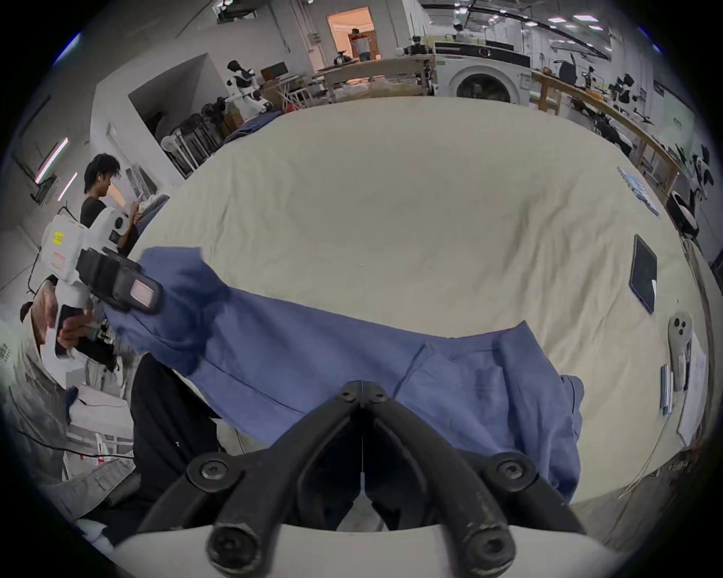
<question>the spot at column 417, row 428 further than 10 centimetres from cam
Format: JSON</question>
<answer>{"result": false}</answer>
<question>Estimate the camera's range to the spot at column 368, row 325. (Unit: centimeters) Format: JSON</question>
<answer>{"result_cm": 22}</answer>
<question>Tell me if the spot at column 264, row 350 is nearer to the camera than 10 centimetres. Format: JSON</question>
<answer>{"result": false}</answer>
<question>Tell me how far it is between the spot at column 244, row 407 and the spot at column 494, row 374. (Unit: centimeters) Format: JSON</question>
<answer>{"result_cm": 24}</answer>
